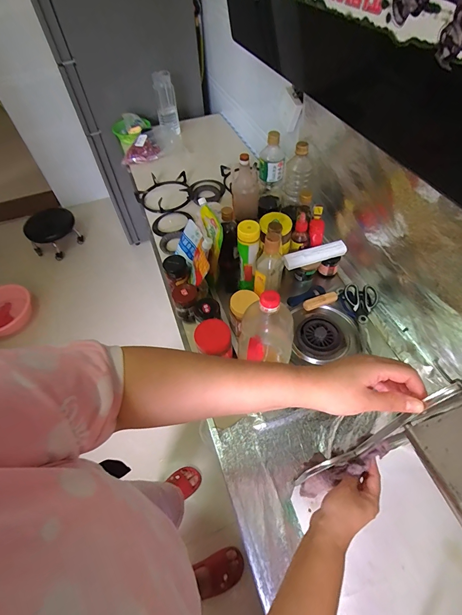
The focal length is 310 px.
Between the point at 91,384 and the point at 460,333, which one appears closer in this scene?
the point at 91,384

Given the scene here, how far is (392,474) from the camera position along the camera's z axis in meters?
0.557

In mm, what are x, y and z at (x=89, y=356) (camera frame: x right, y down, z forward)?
(-152, 52, 333)

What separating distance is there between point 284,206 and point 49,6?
41.65 inches

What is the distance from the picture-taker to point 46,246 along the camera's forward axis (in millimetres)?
1990

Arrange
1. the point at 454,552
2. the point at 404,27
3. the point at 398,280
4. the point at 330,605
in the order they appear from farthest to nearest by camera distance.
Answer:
the point at 398,280 → the point at 454,552 → the point at 330,605 → the point at 404,27

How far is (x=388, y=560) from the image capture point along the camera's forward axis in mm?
507

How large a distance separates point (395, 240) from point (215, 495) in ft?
3.606

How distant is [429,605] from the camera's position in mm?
474

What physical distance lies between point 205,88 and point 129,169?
66.6cm

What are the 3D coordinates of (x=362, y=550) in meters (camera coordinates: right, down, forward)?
(0.217, 0.403, 0.516)

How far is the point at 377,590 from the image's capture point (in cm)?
48.6

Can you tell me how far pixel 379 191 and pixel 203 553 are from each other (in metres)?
1.287

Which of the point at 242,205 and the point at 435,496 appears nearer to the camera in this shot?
the point at 435,496

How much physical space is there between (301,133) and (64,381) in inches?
37.67

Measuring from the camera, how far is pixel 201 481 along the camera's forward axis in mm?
1258

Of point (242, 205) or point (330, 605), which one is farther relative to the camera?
point (242, 205)

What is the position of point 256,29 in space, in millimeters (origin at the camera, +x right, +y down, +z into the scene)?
(94, -1020, 1141)

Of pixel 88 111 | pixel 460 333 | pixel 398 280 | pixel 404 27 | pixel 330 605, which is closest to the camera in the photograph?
pixel 404 27

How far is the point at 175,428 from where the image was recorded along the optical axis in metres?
1.446

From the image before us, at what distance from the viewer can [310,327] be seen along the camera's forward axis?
79.5cm

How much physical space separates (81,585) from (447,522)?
56.8cm

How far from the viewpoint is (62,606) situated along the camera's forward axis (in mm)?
200
